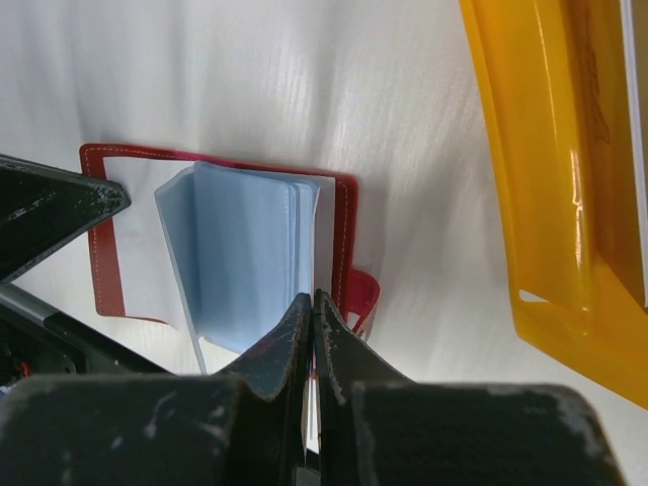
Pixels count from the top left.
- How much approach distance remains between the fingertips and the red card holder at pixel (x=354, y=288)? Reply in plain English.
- Roughly 20 millimeters ahead of the tips.
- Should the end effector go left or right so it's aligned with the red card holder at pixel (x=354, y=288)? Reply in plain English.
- The red card holder at pixel (x=354, y=288)? right.
